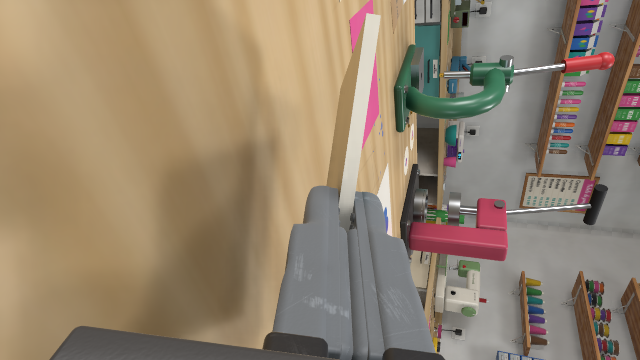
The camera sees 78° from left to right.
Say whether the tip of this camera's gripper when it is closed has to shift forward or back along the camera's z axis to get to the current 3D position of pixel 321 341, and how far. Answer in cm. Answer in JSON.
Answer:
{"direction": "back", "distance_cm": 7.5}

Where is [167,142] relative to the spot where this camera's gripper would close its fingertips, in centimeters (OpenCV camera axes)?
(-7.0, -3.1, 1.2)

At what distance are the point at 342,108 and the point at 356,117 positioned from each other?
58 mm

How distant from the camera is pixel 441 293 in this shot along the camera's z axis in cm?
242.7

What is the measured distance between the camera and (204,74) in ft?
0.604

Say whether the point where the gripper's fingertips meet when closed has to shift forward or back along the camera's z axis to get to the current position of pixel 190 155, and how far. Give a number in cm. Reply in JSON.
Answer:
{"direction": "forward", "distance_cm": 2.6}

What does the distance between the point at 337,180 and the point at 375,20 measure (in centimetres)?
6.0

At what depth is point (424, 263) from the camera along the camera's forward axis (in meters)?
2.419

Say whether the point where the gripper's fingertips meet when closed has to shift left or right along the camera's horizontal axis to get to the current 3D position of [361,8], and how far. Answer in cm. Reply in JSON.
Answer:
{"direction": "right", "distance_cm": 3.7}

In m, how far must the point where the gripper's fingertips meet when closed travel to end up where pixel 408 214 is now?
0.709

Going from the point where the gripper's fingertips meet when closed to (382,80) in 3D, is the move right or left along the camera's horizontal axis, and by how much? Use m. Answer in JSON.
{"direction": "right", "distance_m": 0.080}

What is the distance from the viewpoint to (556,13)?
7.281ft

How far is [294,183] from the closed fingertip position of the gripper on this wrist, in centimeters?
14.2

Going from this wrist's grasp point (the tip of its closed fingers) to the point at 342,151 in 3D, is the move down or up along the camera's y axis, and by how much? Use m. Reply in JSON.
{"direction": "up", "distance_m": 0.027}

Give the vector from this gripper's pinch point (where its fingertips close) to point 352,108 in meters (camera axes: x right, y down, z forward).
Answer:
(0.004, -0.040, -0.014)

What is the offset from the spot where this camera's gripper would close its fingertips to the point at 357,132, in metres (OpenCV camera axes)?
(0.005, -0.032, -0.015)

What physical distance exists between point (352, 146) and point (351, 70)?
0.159 ft

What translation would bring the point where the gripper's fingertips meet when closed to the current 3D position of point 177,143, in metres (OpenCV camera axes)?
(-0.068, -0.031, 0.017)

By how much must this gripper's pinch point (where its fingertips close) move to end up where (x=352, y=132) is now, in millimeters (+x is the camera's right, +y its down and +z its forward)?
(4, -32, -15)

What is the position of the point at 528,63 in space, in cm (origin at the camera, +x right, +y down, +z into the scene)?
(127.1, -71.0, 243.3)
